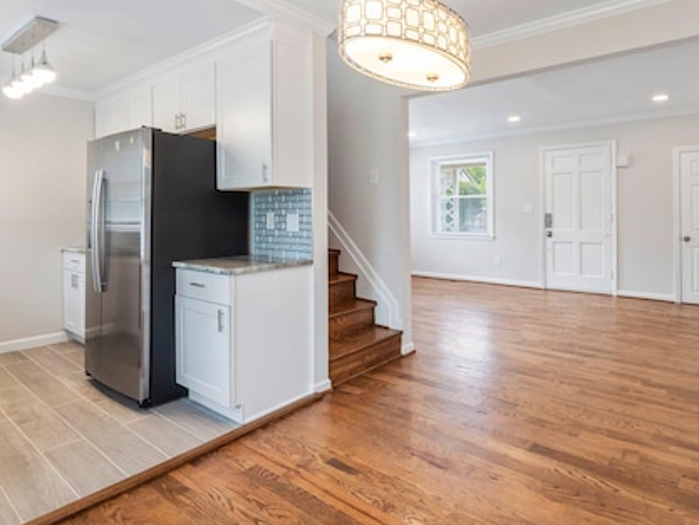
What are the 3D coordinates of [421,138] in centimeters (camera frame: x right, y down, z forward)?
(127, -219, 777)

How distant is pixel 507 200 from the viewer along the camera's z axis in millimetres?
7195

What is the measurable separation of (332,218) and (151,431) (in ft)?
7.74

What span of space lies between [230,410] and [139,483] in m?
0.61

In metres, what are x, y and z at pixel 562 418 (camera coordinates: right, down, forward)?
(1.27, 0.92, 2.75)

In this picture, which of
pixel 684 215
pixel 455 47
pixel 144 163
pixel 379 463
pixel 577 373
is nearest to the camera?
pixel 455 47

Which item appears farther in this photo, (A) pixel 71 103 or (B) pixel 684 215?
(B) pixel 684 215

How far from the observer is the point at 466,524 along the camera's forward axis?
188 cm

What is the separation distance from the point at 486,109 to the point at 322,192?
3435mm

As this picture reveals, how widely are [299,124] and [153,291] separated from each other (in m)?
1.37

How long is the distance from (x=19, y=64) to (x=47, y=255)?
1.66 metres

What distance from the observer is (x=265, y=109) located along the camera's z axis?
9.02 ft

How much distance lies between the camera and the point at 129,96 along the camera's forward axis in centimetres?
393

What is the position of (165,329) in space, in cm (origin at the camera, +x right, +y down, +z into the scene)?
(-115, 41, 294)

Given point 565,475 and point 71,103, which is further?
point 71,103

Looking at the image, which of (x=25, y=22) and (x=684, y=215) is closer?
(x=25, y=22)

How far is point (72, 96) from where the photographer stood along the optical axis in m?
4.29

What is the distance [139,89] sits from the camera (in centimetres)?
380

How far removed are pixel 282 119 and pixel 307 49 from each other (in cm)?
54

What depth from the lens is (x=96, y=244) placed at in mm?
3110

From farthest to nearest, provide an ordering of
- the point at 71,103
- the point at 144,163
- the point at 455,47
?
the point at 71,103 → the point at 144,163 → the point at 455,47

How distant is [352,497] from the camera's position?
2.06 meters

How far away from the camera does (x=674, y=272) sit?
5736 mm
